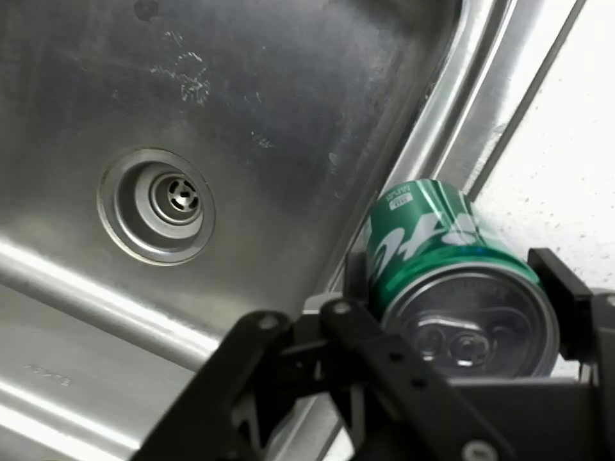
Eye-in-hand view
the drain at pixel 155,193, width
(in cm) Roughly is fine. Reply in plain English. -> It measures about 11 cm.
